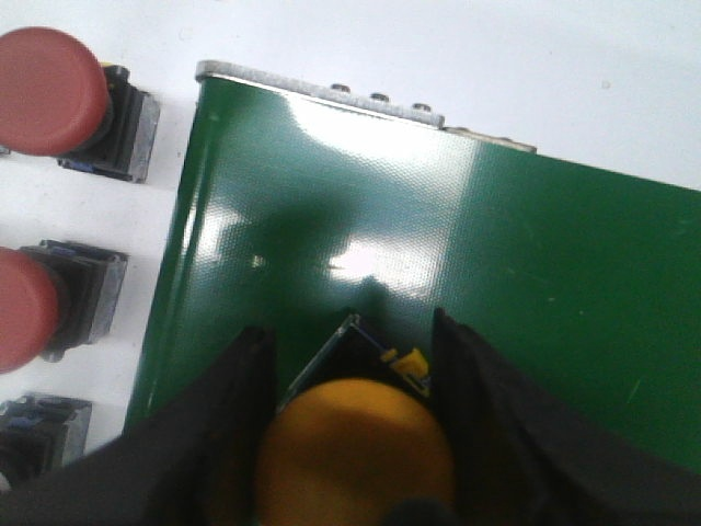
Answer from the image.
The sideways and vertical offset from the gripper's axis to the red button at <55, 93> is 0.086 m to the left and 0.056 m up.
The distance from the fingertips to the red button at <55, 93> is 0.123 m.
